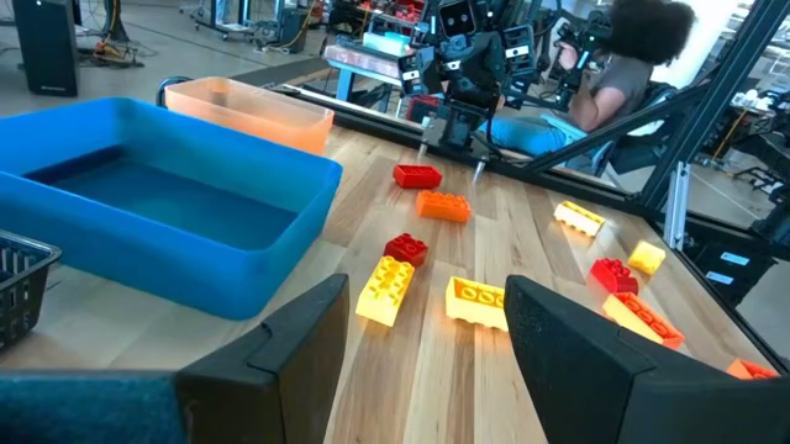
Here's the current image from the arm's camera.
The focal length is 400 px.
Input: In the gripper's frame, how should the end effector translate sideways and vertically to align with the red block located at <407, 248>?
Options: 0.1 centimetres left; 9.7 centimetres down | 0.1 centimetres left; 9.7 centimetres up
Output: 0.1 centimetres left; 9.7 centimetres down
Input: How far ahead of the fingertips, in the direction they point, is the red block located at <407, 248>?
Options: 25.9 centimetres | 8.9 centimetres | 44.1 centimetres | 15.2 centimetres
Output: 25.9 centimetres
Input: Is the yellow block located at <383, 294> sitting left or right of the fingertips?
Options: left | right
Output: left
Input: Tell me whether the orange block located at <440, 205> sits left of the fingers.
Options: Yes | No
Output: No
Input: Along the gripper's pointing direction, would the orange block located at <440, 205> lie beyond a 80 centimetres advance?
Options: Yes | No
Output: No
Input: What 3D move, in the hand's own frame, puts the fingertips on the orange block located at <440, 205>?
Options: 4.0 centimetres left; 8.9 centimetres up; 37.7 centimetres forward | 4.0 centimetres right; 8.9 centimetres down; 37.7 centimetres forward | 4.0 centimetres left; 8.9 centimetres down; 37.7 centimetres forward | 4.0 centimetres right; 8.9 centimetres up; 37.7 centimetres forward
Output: 4.0 centimetres right; 8.9 centimetres down; 37.7 centimetres forward
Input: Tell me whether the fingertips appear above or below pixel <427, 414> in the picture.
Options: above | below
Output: above
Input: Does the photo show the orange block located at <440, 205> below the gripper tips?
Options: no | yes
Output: no
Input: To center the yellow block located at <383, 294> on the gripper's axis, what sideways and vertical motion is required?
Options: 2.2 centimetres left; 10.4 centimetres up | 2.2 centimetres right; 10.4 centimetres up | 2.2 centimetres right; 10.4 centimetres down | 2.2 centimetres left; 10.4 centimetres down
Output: 2.2 centimetres left; 10.4 centimetres down
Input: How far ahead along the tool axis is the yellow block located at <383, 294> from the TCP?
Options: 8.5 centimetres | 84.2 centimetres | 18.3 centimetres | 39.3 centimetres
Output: 18.3 centimetres
